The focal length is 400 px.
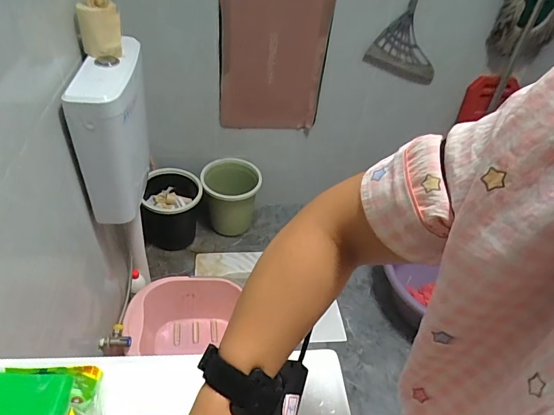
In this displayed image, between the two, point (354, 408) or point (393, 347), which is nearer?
point (354, 408)

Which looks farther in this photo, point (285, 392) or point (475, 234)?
point (285, 392)

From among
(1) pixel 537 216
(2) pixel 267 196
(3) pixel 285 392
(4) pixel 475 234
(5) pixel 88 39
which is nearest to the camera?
(1) pixel 537 216

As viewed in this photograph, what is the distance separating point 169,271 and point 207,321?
31.1 centimetres

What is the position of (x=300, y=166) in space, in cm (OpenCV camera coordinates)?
(9.5, -17.1, 169.5)

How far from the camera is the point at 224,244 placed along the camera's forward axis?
1713 mm

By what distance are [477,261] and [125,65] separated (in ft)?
3.163

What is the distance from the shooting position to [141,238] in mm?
1264

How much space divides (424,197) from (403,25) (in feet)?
3.987

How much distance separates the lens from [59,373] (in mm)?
441

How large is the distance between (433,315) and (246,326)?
0.127m

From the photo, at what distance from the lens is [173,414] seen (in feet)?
1.476

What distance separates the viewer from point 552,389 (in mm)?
210

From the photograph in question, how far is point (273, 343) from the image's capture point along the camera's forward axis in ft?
0.966

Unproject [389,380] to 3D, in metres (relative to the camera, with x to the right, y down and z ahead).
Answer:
(0.360, 0.557, 1.310)

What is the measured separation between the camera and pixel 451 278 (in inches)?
9.65

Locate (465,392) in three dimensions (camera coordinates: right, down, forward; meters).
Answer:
(0.135, 0.133, 0.296)

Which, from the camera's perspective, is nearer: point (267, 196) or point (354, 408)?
point (354, 408)

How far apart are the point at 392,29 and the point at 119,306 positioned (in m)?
1.261

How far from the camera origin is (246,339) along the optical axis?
0.290 meters

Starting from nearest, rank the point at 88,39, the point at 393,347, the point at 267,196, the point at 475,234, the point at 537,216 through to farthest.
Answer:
the point at 537,216
the point at 475,234
the point at 88,39
the point at 393,347
the point at 267,196

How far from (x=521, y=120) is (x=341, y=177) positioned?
159.5 centimetres

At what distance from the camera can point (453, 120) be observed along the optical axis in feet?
5.528
